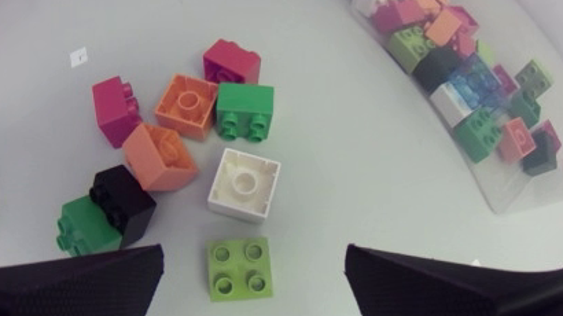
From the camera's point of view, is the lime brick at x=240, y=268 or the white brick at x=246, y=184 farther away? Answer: the white brick
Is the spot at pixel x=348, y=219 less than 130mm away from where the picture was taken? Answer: no
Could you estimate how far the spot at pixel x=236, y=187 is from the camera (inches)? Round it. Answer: 6in
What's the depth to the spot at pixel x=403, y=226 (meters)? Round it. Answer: 0.19m
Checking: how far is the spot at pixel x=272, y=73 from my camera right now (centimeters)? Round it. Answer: 22cm
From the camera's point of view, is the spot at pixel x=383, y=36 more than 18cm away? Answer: yes
